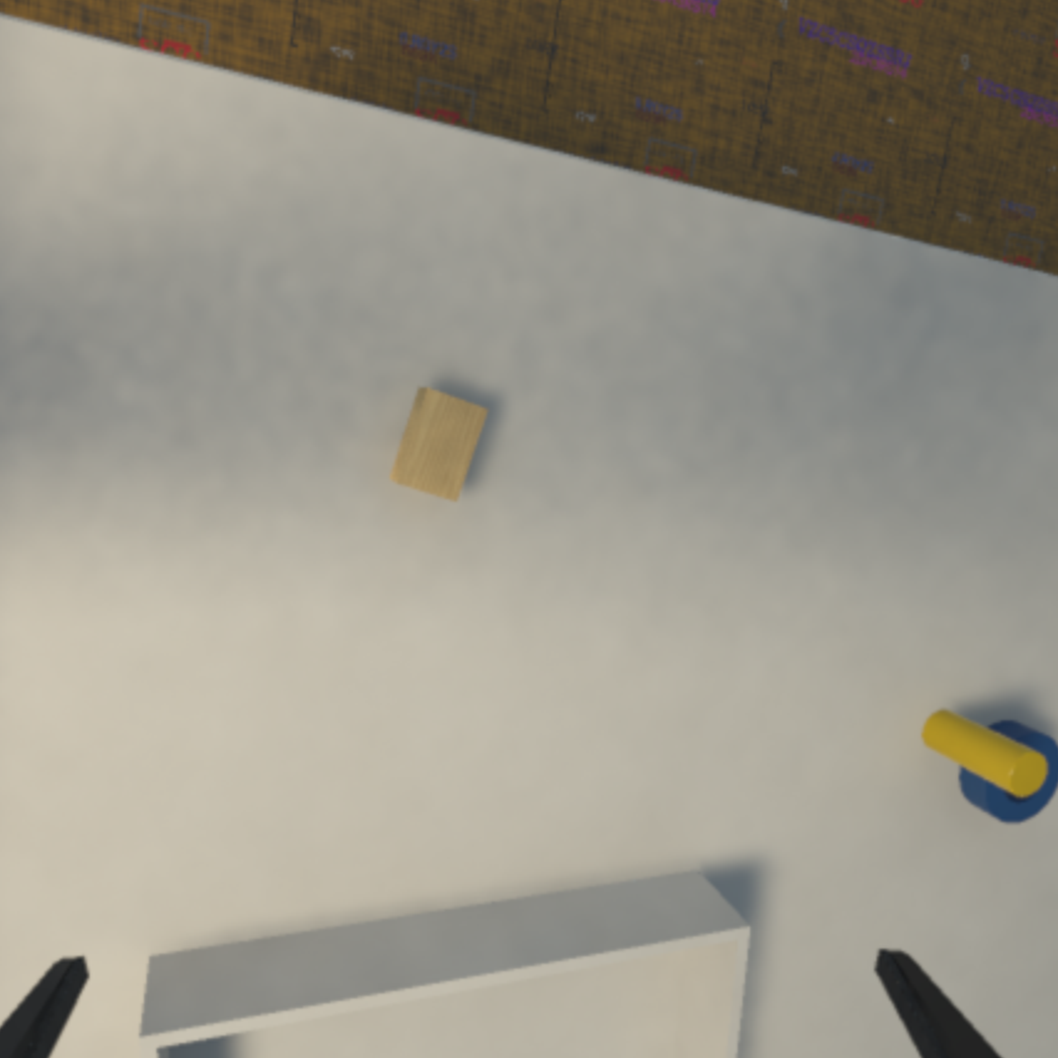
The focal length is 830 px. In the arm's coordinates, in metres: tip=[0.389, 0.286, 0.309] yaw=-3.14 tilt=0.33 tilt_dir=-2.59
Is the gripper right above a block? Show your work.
Block: pixel (438, 443)
Where the gripper would land: (303, 551)
Gap right in the picture ~ 0.059 m
Gap up in the picture ~ 0.048 m
Picture right, in the arm's axes = (cos(yaw), sin(yaw)) = (cos(-3.14), sin(-3.14)) = (-1.000, -0.002)
Picture up, in the arm's axes = (-sin(yaw), cos(yaw)) = (0.002, -1.000)
Move = gap right * picture right + gap up * picture up = 0.059 * (-1.000, -0.002) + 0.048 * (0.002, -1.000) = (-0.059, -0.048) m
Target = tip + move = (0.389, 0.286) + (-0.059, -0.048) = (0.330, 0.238) m
Distance to move = sqrt((-0.059)**2 + (-0.048)**2) = 0.076 m
Lined up (within 0.02 m)? 0.076 >= 0.02, so no
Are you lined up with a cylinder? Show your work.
Cylinder: pixel (984, 753)
Where the gripper would land: (303, 551)
Gap right in the picture ~ 0.359 m
Gap up in the picture ~ -0.133 m
Picture right, in the arm's axes = (cos(yaw), sin(yaw)) = (cos(-3.14), sin(-3.14)) = (-1.000, -0.002)
Picture up, in the arm's axes = (-sin(yaw), cos(yaw)) = (0.002, -1.000)
Move = gap right * picture right + gap up * picture up = 0.359 * (-1.000, -0.002) + (-0.133) * (0.002, -1.000) = (-0.359, 0.132) m
Target = tip + move = (0.389, 0.286) + (-0.359, 0.132) = (0.030, 0.418) m
Distance to move = sqrt((-0.359)**2 + 0.132**2) = 0.382 m
Lined up (within 0.02 m)? 0.382 >= 0.02, so no
